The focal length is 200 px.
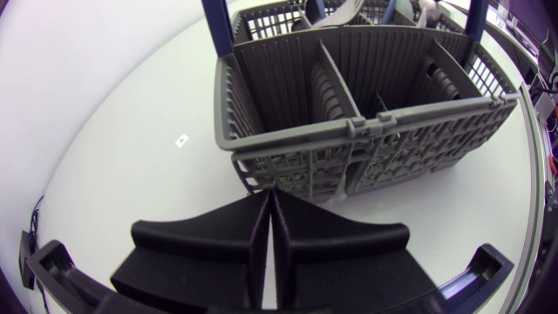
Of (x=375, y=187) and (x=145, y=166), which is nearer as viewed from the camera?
(x=375, y=187)

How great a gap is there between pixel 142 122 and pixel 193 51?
0.193m

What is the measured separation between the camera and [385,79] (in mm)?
174

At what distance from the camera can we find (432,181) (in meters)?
0.149

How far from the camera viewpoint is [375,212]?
0.495 ft

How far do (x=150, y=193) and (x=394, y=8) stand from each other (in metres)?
0.366

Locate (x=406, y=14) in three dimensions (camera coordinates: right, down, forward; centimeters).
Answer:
(15.1, -14.2, 14.5)

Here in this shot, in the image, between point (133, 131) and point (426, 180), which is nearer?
point (426, 180)

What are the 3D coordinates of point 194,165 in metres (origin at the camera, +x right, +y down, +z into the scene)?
(-0.088, 0.026, 0.216)

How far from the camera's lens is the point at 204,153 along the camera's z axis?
221mm

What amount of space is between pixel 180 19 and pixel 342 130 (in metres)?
0.603

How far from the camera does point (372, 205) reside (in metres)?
0.155

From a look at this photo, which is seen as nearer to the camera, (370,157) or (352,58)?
(370,157)

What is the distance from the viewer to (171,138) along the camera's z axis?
0.809ft

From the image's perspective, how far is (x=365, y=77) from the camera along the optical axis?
6.81 inches

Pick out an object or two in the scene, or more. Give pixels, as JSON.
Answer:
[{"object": "basket wall", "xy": [366, 131]}]

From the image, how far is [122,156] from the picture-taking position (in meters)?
0.252

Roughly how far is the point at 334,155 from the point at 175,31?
593 millimetres
